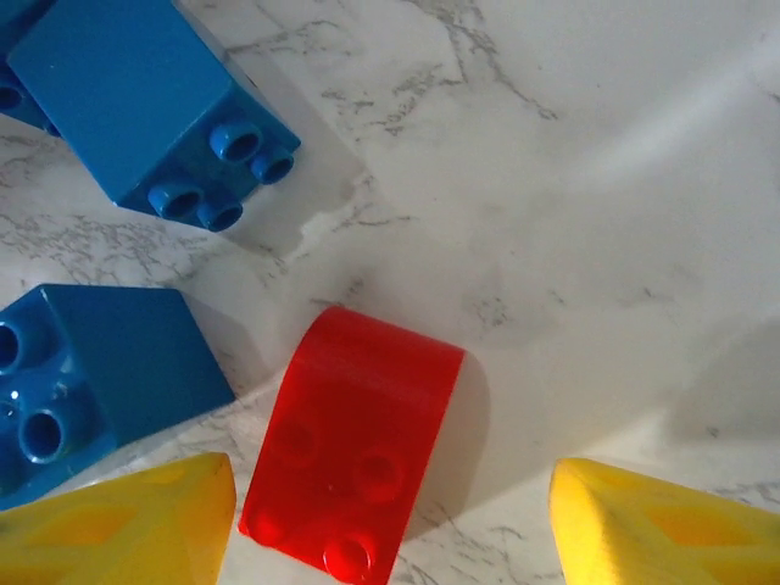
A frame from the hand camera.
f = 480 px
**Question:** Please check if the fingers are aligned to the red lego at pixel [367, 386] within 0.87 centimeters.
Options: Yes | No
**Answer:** No

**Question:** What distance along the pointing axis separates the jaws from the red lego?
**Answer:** 0.5 centimeters

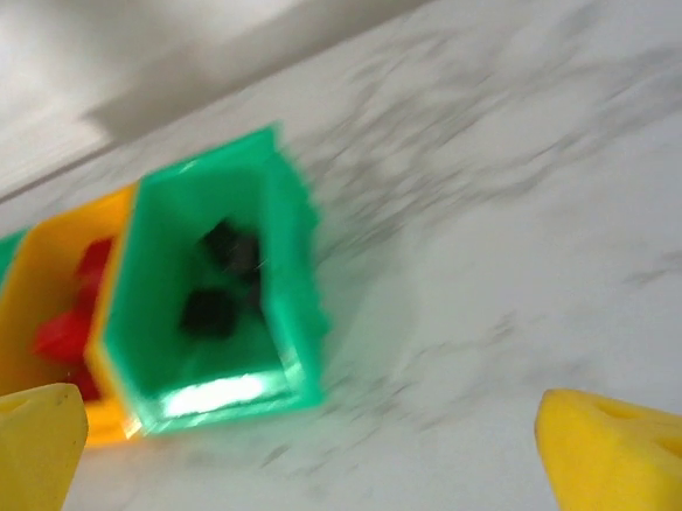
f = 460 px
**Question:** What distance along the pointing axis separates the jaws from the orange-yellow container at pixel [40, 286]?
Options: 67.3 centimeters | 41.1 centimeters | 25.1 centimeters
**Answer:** 25.1 centimeters

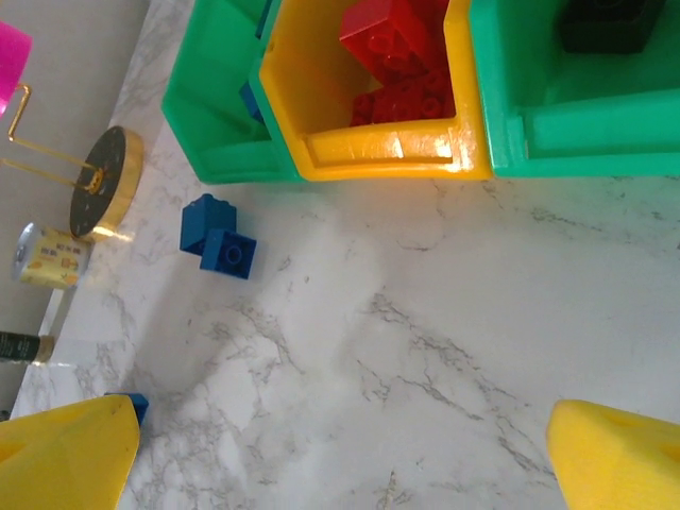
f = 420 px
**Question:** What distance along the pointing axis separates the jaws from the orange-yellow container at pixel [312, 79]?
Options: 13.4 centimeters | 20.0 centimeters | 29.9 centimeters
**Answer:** 20.0 centimeters

